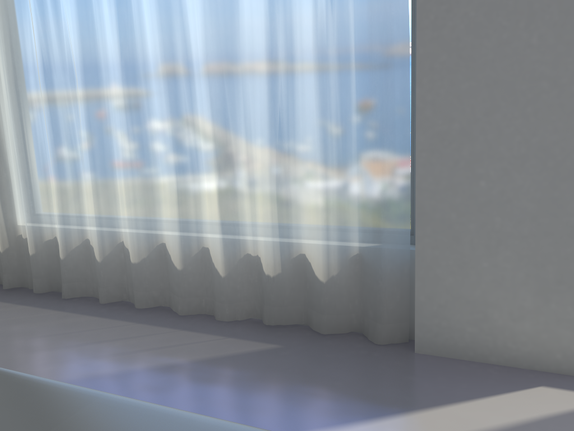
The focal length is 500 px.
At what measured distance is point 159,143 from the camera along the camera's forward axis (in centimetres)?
305

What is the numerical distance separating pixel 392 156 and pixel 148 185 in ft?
5.12

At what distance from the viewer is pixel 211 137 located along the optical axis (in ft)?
9.25

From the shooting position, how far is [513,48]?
6.90ft

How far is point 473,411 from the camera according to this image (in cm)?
201

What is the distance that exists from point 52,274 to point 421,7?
10.0 ft

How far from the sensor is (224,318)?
3.01 metres

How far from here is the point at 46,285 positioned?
12.0 ft

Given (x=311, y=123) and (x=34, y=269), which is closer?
(x=311, y=123)

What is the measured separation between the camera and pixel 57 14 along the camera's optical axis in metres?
3.18

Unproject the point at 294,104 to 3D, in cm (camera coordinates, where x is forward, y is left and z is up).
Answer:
(266, -4, 59)

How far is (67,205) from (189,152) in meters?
1.08

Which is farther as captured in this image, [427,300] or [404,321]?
[404,321]

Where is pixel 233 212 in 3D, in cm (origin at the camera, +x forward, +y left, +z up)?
(289, 31, 2)

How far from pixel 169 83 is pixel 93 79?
23.5 inches

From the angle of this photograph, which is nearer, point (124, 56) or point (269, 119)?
point (269, 119)

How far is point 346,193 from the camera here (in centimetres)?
263

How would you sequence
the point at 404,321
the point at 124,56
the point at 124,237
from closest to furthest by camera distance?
the point at 404,321 → the point at 124,56 → the point at 124,237

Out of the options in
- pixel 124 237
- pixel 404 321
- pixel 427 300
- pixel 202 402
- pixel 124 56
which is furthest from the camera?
pixel 124 237

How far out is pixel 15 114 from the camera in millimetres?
3431

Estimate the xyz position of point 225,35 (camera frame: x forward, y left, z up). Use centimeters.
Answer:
(271, 33, 98)

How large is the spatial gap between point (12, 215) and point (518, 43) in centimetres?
350

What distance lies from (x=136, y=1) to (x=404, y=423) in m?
2.66
